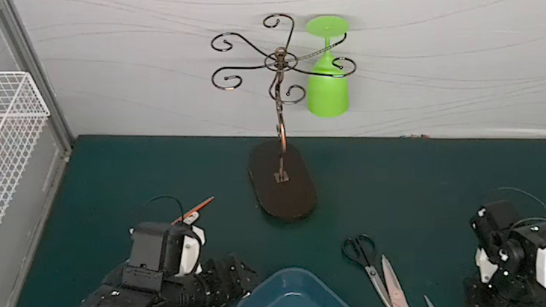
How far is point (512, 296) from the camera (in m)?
0.741
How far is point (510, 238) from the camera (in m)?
0.682
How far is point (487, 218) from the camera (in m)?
0.762
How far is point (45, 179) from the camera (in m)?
1.196
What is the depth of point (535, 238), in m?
0.653
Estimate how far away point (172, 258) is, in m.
0.683
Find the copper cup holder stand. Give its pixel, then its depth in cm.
(282, 177), 114.7 cm
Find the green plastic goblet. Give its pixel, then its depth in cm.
(326, 85), 100.7 cm
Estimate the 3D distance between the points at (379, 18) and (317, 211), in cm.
39.9
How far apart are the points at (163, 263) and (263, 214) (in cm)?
43.9
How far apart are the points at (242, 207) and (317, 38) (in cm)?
37.1
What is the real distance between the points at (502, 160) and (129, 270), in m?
0.861
